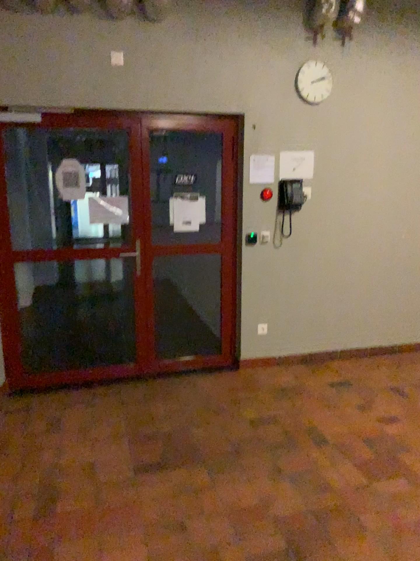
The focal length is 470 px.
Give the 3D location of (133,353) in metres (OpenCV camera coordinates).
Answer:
(-0.67, 0.69, 4.11)

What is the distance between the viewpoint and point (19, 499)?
7.87 feet

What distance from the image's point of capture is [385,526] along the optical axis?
2.21 meters

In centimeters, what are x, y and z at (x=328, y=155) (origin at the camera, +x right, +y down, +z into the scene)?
(99, -98, 387)

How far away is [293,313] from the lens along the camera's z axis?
4.07 meters

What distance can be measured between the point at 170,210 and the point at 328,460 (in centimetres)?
217

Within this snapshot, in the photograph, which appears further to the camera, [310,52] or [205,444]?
[310,52]

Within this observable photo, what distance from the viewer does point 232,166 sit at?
3.68 meters

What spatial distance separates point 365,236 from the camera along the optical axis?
13.5 feet

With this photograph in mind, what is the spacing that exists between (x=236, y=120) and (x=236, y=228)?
83 cm

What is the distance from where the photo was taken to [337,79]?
3.76 meters

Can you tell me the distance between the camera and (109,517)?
7.34 ft

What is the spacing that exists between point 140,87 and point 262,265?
65.9 inches

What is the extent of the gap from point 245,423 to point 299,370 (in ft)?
3.46

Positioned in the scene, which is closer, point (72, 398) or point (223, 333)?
point (72, 398)

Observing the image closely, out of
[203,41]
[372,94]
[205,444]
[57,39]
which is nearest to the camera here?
[205,444]

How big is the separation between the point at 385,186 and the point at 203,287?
2.05 meters

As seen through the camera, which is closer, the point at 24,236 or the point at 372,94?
the point at 24,236

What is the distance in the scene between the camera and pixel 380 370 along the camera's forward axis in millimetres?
4012

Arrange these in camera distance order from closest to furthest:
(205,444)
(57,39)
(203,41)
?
(205,444)
(57,39)
(203,41)

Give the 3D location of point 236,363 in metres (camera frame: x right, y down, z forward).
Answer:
(0.24, 0.77, 4.04)

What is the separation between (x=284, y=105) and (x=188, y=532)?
3.04 meters

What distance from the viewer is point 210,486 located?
2482mm
